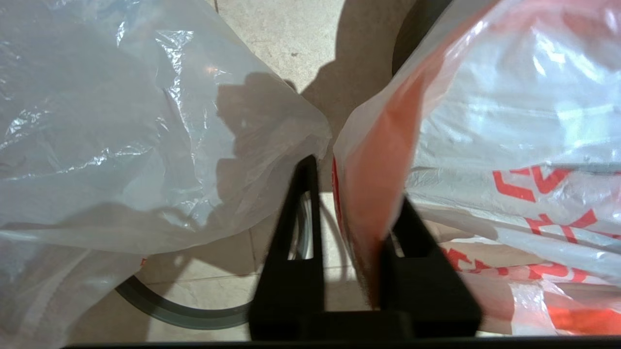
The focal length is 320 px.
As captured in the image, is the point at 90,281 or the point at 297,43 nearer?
the point at 90,281

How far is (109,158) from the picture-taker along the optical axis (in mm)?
255

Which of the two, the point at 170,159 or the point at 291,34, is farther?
the point at 291,34

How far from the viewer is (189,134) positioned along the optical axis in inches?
10.81

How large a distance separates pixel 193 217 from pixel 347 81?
21.9cm

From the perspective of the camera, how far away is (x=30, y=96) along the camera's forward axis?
25.2 cm

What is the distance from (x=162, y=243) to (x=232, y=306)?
16.4cm

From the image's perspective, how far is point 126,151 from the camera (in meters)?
0.258

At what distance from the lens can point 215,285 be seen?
1.327ft

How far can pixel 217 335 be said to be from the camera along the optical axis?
41.6 centimetres

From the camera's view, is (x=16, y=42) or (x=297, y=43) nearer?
(x=16, y=42)

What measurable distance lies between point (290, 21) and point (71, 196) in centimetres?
27.0

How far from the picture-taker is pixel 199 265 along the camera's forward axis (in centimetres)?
40.0

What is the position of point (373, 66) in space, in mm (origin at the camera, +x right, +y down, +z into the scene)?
(75, -124, 356)

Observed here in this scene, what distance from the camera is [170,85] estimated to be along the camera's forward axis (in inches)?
10.79

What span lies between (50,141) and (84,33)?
97 mm

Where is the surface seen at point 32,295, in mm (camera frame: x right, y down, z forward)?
(-224, 98, 260)
